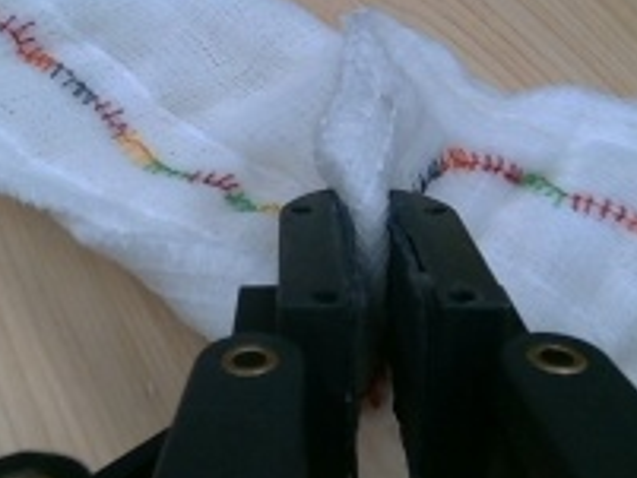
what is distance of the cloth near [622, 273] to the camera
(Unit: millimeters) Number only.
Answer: 134
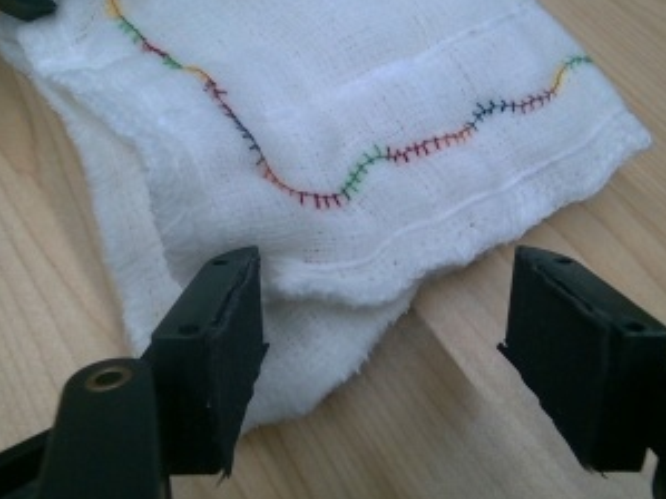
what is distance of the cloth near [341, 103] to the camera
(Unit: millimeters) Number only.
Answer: 121
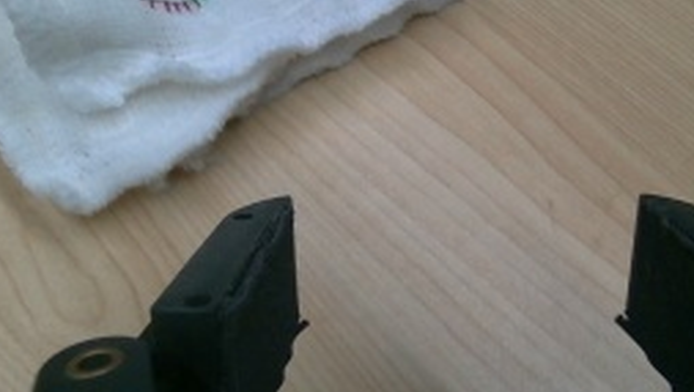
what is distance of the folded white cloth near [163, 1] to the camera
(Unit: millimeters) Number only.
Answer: 157
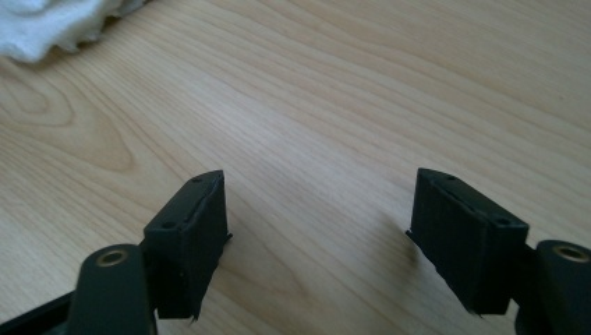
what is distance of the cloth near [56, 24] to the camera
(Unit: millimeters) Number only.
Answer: 136
